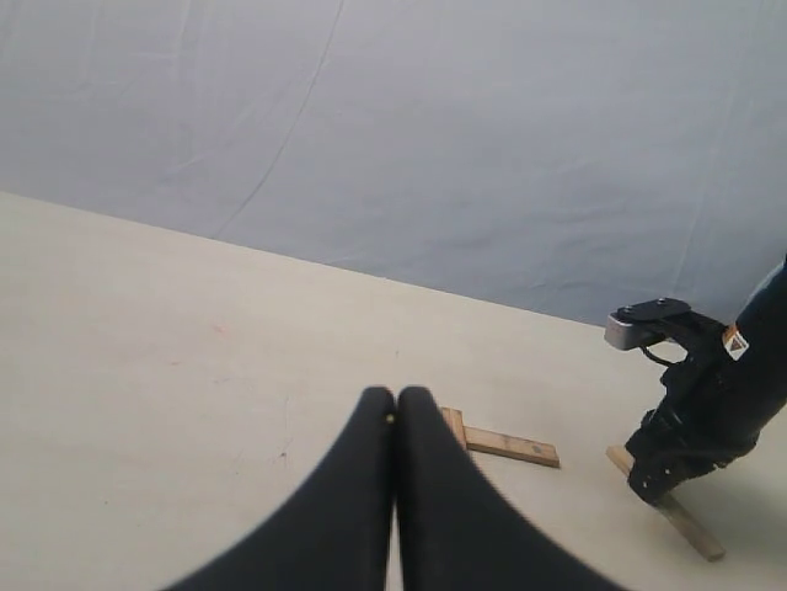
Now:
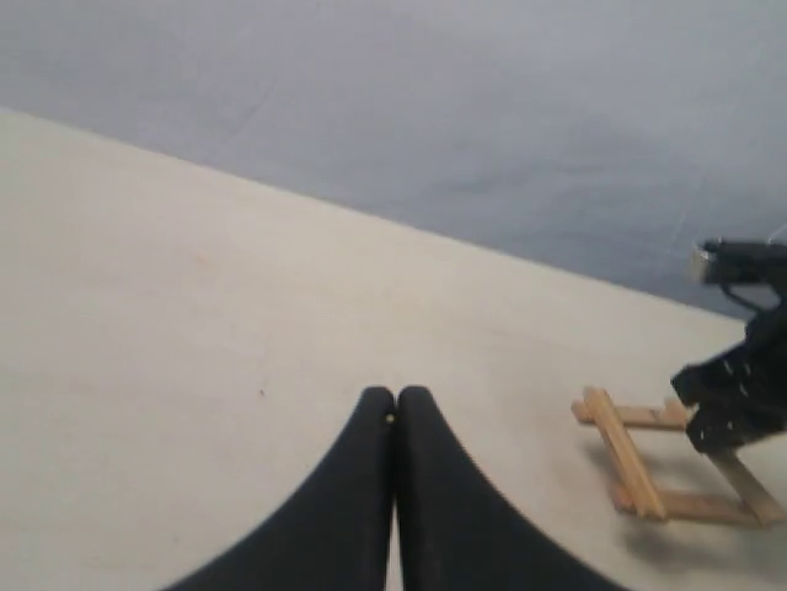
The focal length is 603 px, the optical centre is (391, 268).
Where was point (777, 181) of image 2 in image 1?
[769, 219]
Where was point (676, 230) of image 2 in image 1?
[676, 273]
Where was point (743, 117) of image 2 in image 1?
[727, 161]
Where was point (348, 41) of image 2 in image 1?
[347, 118]
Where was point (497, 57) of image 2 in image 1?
[487, 122]
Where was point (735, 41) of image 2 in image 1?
[711, 92]
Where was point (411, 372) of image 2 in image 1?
hidden
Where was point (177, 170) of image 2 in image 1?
[193, 248]
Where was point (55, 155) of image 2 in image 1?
[80, 242]
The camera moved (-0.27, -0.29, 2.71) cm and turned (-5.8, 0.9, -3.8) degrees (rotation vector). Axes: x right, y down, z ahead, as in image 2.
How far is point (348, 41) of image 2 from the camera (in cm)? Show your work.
Match in image 1: (347, 118)
Lens distortion: small
With the camera's turn undone = (347, 118) rotated by (5.8, -0.9, 3.8) degrees = (348, 48)
Shift in y = 48 - 41 = 7 px, too small to triangulate
Depth by eye ≈ 71.7 cm
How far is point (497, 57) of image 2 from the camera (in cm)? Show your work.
Match in image 1: (487, 122)
Lens distortion: small
With the camera's turn undone = (487, 122) rotated by (5.8, -0.9, 3.8) degrees = (492, 63)
Shift in y = 63 - 57 = 6 px, too small to triangulate
Depth by eye ≈ 74.3 cm
